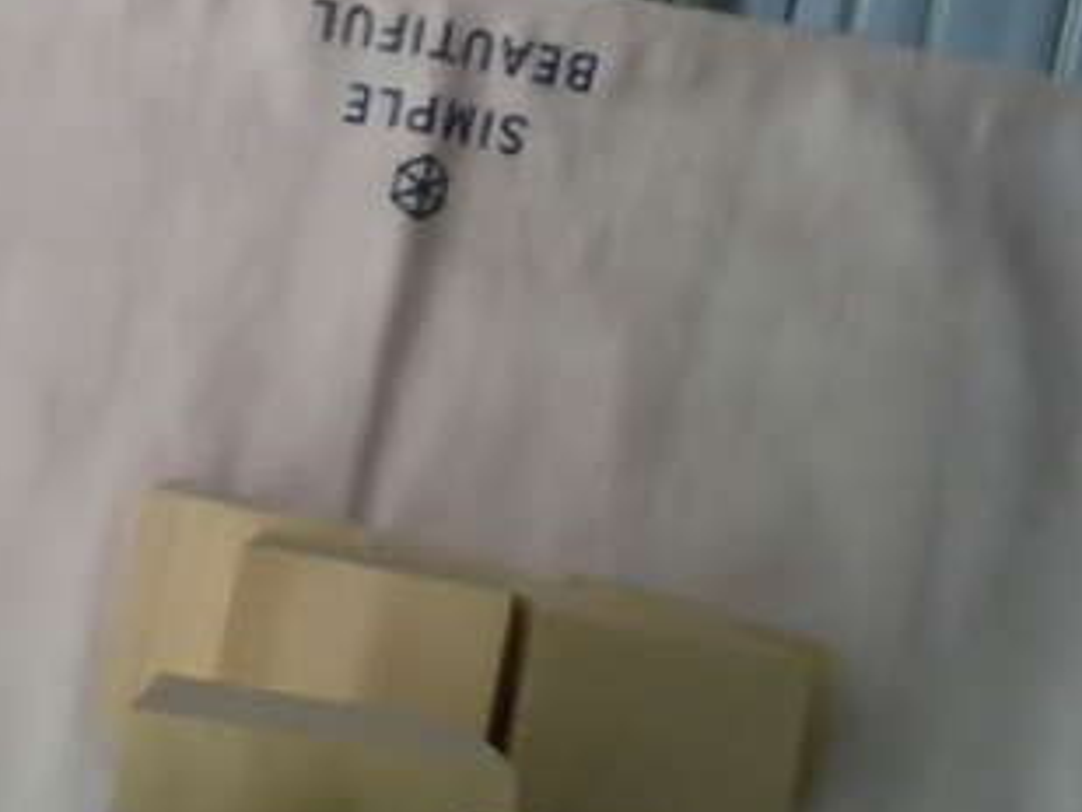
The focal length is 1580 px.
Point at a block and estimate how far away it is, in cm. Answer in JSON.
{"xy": [365, 628], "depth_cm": 33.0}
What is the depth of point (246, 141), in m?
0.448
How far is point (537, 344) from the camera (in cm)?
44.9
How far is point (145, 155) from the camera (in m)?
0.447
